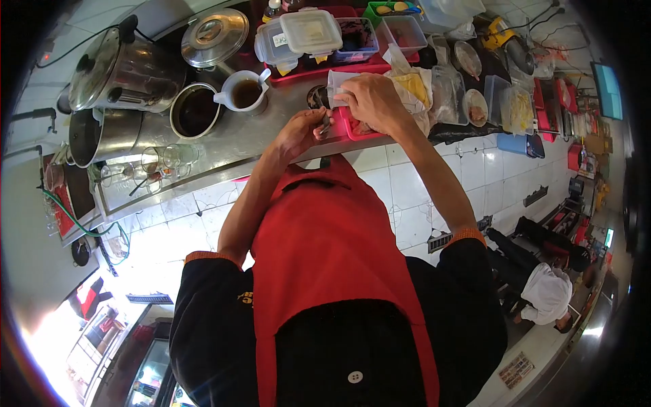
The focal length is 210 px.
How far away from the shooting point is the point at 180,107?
552 mm

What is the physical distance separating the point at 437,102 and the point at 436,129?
0.412 ft

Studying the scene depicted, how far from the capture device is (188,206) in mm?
1502

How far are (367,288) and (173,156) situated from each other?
2.459ft

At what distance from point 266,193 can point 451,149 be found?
1850 mm

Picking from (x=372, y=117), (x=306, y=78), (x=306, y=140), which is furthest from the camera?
(x=306, y=78)

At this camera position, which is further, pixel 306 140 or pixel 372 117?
pixel 306 140

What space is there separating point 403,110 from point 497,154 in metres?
2.41

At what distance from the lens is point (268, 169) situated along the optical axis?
40.5 centimetres

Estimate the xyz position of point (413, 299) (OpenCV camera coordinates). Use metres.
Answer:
(0.110, 0.114, 0.214)

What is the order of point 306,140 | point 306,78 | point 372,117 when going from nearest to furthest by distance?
point 372,117 → point 306,140 → point 306,78

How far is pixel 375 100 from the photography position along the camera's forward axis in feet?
1.03

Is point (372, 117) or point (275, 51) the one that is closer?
point (372, 117)

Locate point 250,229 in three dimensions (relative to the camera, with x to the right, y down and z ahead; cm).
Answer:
(-15.0, 5.3, 42.8)

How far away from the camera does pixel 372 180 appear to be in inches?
67.32

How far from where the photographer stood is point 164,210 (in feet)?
4.79

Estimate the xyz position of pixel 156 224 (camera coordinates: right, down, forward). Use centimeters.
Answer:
(-154.5, 18.5, 150.6)

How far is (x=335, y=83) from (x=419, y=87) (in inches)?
11.79

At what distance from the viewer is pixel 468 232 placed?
1.050 ft

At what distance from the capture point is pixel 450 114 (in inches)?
27.11

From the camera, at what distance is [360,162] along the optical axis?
5.441ft

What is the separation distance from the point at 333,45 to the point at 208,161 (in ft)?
1.92
